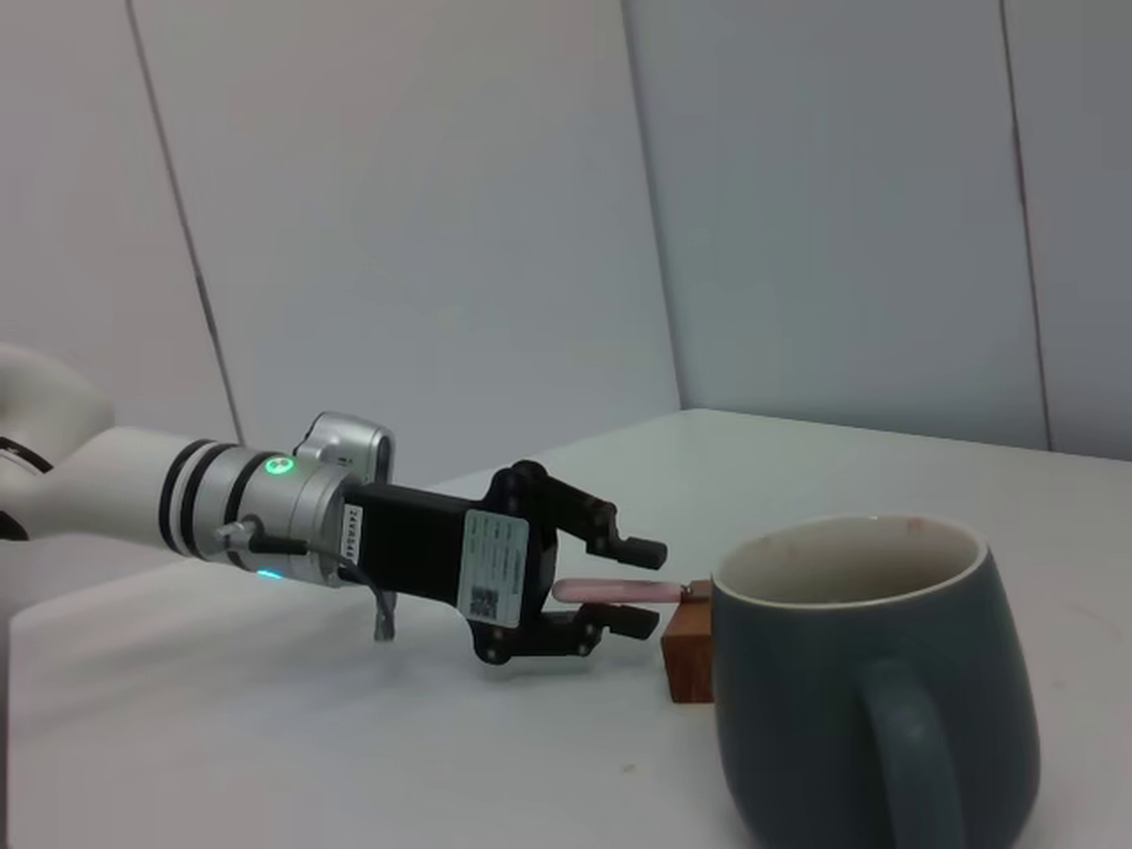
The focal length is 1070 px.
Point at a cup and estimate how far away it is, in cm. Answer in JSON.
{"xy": [878, 726], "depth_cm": 26.4}
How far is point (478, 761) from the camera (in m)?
0.428
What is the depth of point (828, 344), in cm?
88.7
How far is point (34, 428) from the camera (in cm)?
53.4
